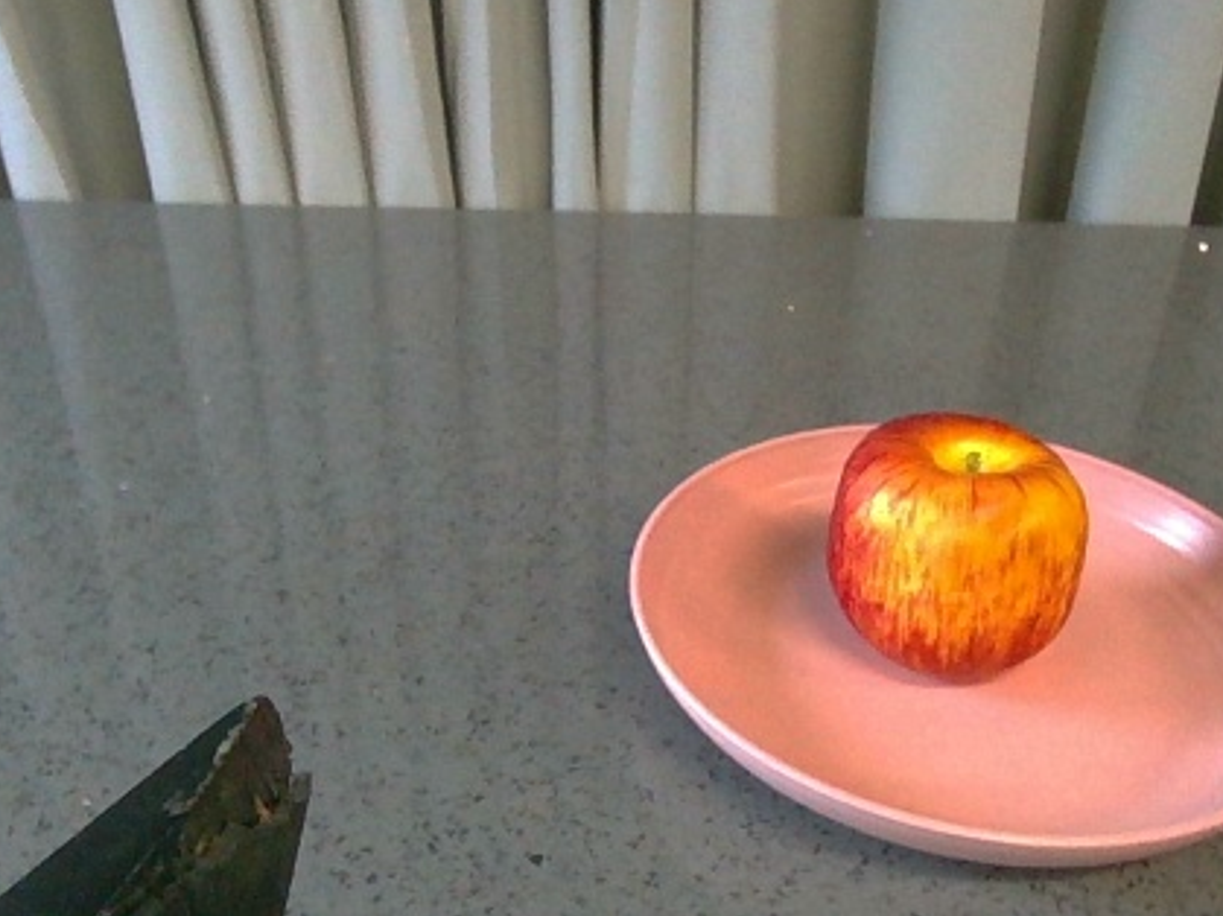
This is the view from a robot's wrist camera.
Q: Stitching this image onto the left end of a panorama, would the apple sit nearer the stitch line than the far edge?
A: yes
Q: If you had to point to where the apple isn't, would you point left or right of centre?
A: left
